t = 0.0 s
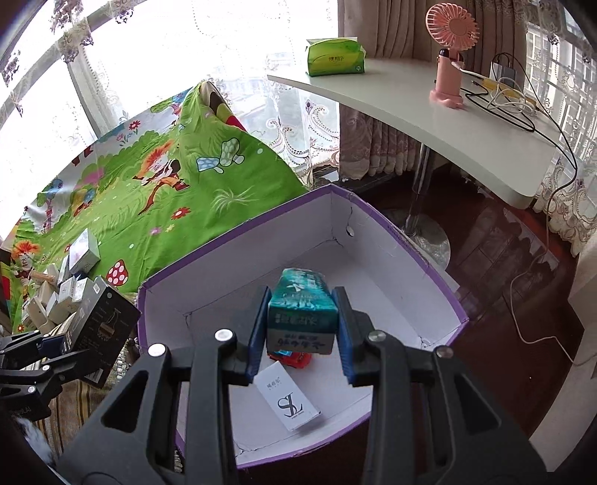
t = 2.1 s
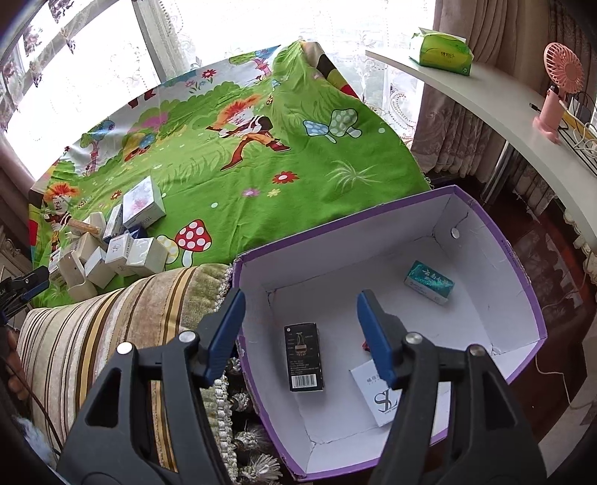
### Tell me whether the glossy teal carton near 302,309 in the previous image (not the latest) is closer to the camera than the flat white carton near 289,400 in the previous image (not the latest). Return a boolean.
true

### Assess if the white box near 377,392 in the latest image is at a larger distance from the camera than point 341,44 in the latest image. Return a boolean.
false

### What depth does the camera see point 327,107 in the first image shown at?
0.882 m

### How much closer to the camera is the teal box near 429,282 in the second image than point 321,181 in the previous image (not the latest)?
0.871 m

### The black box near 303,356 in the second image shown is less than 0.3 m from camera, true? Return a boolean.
true

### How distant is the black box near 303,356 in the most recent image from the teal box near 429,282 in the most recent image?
0.192 m

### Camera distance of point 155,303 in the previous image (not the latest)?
0.254 m

